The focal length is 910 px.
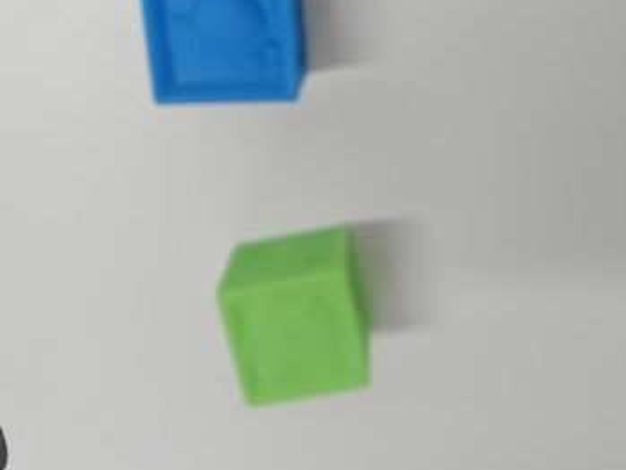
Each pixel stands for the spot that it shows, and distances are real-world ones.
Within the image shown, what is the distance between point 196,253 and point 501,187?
0.142m

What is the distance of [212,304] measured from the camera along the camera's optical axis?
0.431 m

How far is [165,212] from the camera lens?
41.7 cm

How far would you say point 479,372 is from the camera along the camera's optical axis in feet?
1.429

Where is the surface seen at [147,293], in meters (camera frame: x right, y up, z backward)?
(-0.076, -0.027, -0.432)

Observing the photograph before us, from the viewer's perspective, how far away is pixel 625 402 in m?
0.437

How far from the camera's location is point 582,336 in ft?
1.396

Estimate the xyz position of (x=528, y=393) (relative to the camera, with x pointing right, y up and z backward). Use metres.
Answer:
(0.105, -0.077, -0.438)

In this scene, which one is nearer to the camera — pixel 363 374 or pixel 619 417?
pixel 363 374

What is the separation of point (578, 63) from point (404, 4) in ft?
0.259

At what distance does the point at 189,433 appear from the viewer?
1.500 ft

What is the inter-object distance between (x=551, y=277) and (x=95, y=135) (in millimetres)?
215

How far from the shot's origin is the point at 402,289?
1.387 ft

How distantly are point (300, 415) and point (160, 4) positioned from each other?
0.700 feet

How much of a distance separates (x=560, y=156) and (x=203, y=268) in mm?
170

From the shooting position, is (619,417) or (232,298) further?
(619,417)

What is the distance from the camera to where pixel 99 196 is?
1.366 ft

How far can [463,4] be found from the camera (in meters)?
0.375

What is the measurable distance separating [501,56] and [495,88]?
14mm

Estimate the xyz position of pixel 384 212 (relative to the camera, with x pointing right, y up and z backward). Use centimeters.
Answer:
(3.2, 1.0, -41.0)

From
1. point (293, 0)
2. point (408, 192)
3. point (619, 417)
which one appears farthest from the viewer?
point (619, 417)

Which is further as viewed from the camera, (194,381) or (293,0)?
(194,381)

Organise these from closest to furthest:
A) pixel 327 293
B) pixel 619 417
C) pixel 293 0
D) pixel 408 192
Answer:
pixel 293 0
pixel 327 293
pixel 408 192
pixel 619 417
